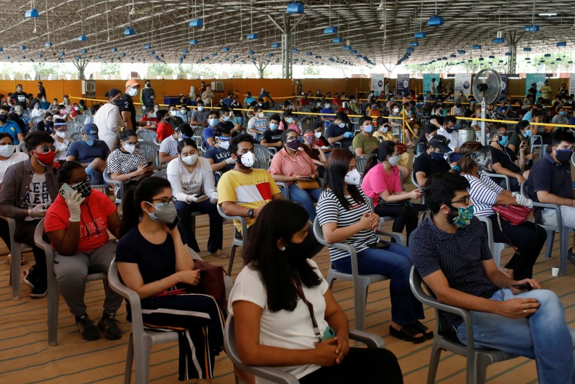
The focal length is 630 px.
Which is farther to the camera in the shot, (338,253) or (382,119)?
(382,119)

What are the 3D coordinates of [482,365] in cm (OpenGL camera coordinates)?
(86, -76, -278)

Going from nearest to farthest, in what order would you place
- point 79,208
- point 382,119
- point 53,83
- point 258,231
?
point 258,231 → point 79,208 → point 382,119 → point 53,83

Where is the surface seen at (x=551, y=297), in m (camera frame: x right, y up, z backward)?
(1.14, -0.46, -2.72)

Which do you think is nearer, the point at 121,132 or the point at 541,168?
the point at 541,168

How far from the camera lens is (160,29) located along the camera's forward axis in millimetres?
35436

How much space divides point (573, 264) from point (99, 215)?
400 cm

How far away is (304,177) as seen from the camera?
633 centimetres

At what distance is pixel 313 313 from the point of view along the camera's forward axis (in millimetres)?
2431

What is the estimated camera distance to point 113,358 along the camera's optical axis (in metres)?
3.67

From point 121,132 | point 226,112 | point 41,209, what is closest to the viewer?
point 41,209

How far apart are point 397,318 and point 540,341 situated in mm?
1349

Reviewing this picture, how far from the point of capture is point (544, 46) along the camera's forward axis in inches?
1917

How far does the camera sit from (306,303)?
2.43 metres

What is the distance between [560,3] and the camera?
2559 cm

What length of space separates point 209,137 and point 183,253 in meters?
5.99

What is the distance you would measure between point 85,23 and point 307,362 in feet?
120

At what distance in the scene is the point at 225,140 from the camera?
7.36 metres

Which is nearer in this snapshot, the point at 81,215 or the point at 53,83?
the point at 81,215

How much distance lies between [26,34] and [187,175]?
134ft

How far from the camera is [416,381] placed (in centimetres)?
336

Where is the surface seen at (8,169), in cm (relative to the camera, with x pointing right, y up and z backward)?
(-201, 16, -459)

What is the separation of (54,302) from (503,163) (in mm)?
4734
